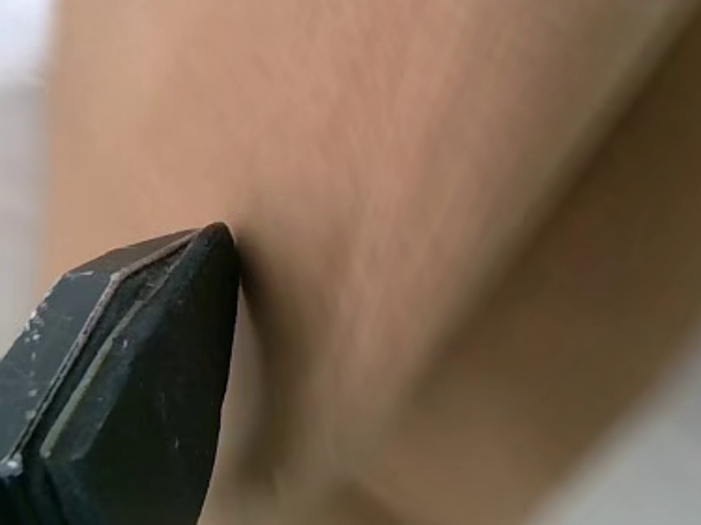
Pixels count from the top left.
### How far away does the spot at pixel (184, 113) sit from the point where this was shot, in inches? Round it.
It's 4 in away.

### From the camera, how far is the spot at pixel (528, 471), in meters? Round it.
Its depth is about 0.09 m.

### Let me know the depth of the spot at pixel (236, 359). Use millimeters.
Roughly 98 mm from the viewpoint.

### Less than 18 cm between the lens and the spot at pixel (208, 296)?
yes

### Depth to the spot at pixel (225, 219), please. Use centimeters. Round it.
It's roughly 10 cm from the lens.

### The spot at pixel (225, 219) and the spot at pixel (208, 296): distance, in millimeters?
approx 17 mm

